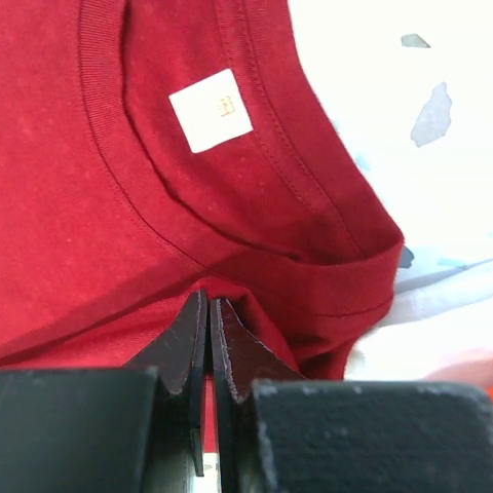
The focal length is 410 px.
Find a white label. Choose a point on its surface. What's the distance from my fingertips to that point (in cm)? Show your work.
Where the fingertips would meet: pixel (208, 301), depth ≈ 14.9 cm
White label: pixel (211, 109), depth ≈ 16.2 cm
Ahead = object depth − fingertip depth = 16.2 − 14.9 = 1.3 cm
Right of the fingertips ≈ 0.1 cm
Down from the fingertips ≈ -7.6 cm
Total distance = √(ahead² + right² + down²) = √(1.3² + 0.1² + (-7.6)²) = 7.7 cm
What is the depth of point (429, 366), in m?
0.176
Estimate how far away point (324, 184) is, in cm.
16.3
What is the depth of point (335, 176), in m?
0.160
